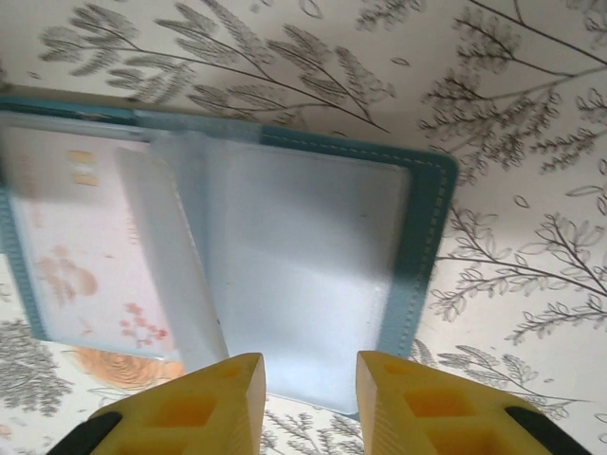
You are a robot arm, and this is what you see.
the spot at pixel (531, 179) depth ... 11.4cm
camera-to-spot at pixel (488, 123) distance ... 10.9cm
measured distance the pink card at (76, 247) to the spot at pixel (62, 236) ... 0.7cm
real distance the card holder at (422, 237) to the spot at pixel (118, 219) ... 10.8cm
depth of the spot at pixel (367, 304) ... 13.7cm
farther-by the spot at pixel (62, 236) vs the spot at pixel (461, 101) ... 3.3cm
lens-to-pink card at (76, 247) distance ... 14.1cm
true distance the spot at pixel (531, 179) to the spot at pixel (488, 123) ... 2.3cm
